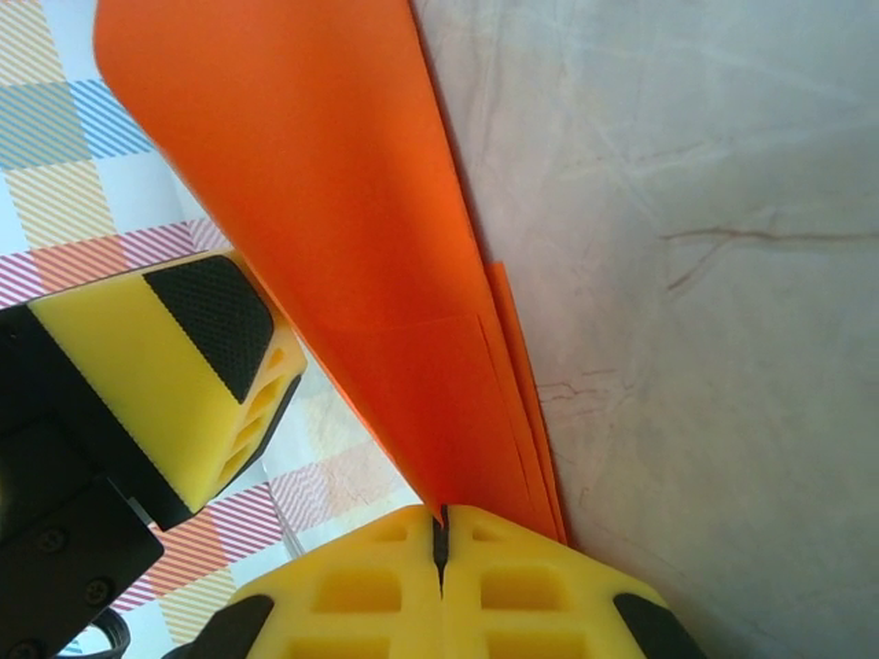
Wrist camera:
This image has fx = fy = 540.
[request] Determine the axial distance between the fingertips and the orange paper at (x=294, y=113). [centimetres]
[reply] around 2.1 cm
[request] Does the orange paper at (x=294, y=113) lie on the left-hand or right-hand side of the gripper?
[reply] left
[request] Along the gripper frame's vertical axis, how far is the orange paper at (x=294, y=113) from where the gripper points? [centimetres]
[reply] up by 6.6 cm
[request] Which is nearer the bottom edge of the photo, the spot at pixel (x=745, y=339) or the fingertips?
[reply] the fingertips
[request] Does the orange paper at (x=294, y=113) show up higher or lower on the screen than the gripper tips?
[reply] higher
